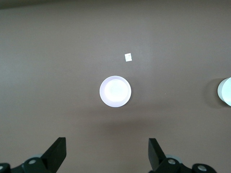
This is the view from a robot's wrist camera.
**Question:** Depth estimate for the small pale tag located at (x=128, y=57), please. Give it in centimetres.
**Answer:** 55.6 cm

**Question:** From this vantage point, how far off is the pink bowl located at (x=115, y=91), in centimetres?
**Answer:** 56.9 cm

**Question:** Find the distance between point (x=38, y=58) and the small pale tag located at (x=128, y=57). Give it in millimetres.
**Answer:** 372 mm

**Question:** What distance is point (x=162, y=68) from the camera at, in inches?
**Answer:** 21.6 in

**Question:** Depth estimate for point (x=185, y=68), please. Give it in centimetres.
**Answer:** 54.3 cm

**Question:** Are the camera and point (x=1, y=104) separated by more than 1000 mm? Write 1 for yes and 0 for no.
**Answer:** 0

